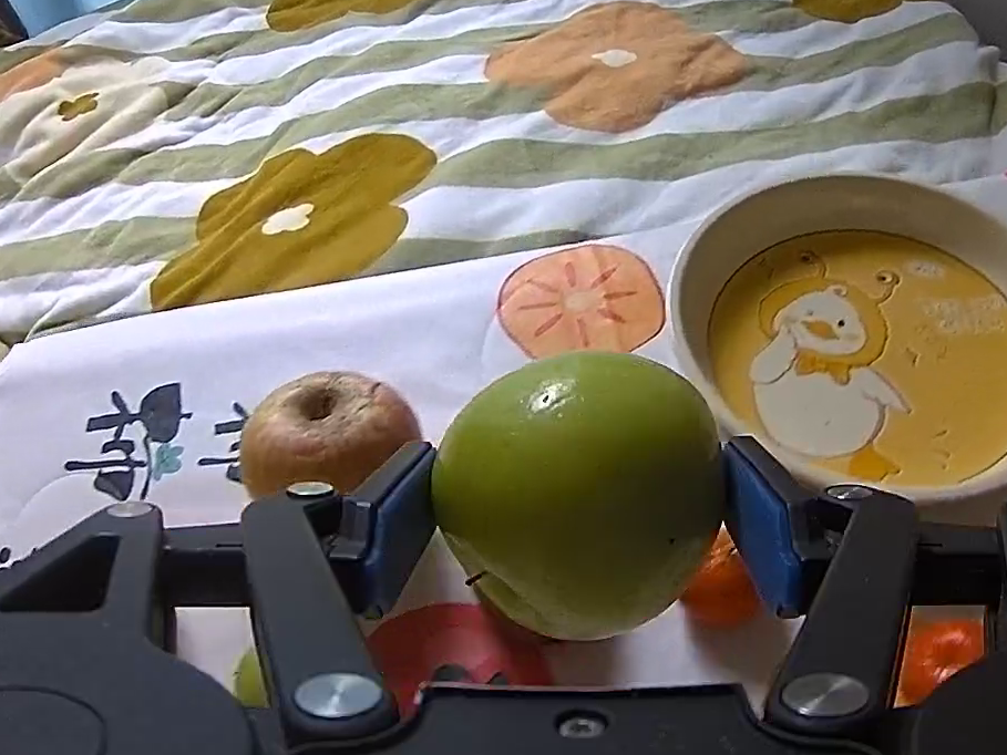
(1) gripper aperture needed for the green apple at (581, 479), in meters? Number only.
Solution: 0.049
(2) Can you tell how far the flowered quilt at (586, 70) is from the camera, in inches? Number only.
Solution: 36.1
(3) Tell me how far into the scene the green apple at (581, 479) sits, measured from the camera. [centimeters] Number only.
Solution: 12.4
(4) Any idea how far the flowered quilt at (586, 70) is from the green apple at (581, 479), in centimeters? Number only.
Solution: 83.5
